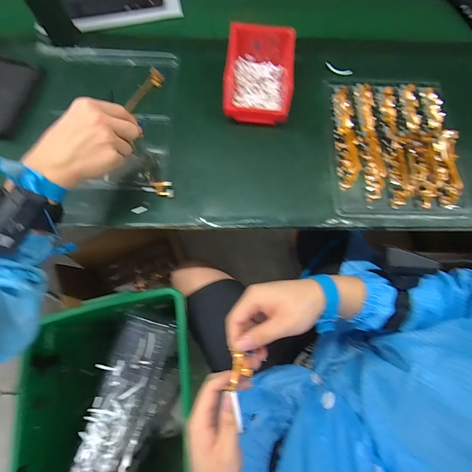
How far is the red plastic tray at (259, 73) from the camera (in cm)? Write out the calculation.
Opposite edges: (259, 24), (259, 124)
Actual size ~ 17.2 cm
Apparent size = 124 - 24 = 100 px
Focal length ~ 270 px
Depth = focal length * actual size / apparent size = 270 * 17.2 / 100 = 46.4 cm
